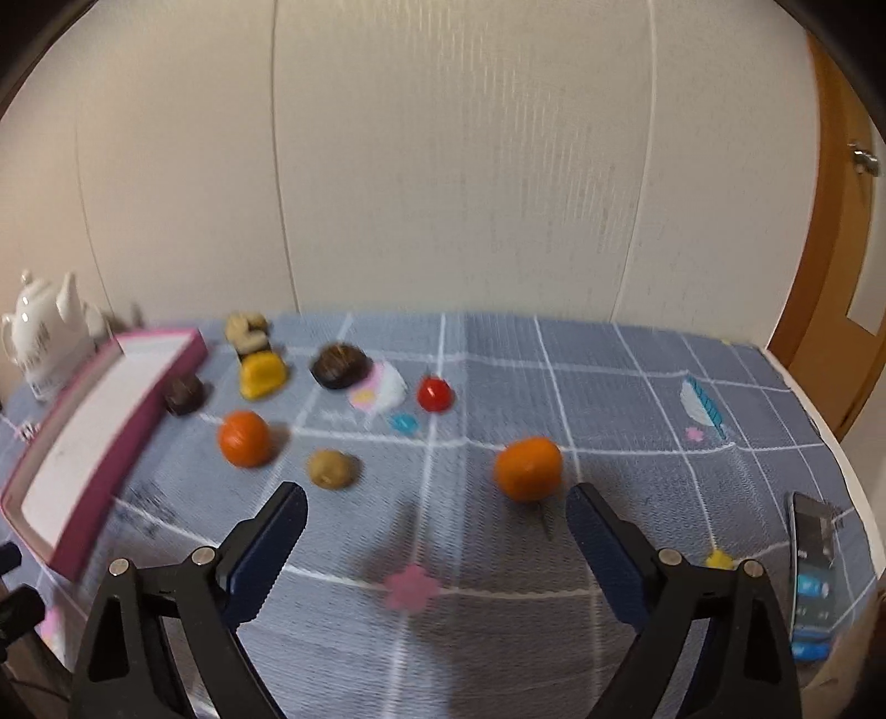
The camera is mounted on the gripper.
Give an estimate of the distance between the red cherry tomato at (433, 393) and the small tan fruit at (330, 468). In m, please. 0.095 m
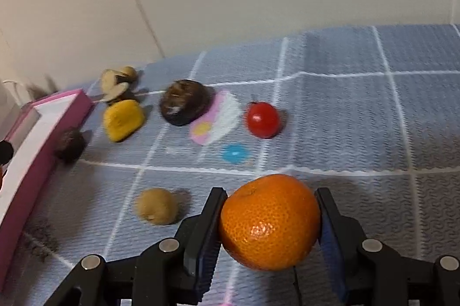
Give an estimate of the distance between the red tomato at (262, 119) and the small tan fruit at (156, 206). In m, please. 0.095 m
